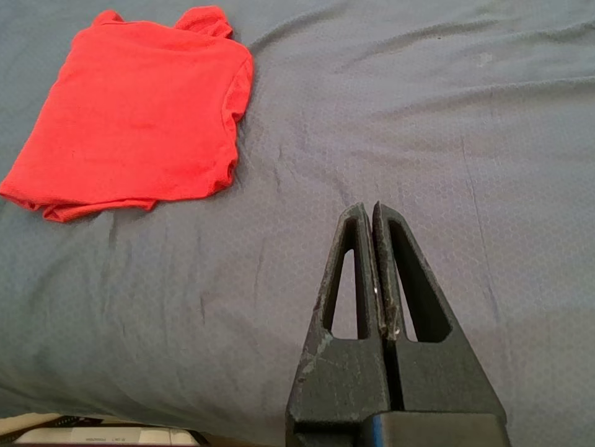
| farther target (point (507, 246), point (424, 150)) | point (424, 150) |
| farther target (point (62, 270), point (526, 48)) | point (526, 48) |
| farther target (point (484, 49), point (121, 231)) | point (484, 49) |
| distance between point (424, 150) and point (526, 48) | 19.7 centimeters |
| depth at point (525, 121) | 36.1 centimeters |
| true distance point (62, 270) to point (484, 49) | 47.8 centimeters |
